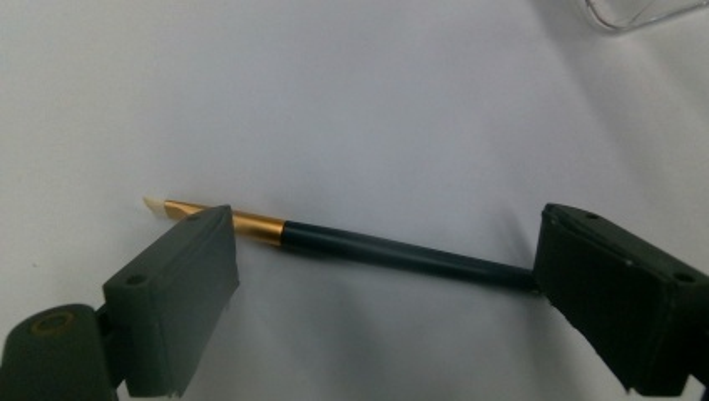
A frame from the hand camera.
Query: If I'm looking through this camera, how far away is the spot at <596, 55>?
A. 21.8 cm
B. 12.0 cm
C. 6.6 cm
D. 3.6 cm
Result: B
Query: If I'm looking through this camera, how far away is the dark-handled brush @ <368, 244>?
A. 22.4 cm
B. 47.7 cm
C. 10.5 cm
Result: C
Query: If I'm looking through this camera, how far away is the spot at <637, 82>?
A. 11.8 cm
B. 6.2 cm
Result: A
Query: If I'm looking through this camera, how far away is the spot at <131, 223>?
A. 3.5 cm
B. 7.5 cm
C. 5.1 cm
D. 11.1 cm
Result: D
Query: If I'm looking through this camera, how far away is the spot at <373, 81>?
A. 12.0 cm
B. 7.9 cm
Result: A
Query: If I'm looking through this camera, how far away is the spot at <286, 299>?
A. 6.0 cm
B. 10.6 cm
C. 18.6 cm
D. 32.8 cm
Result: B
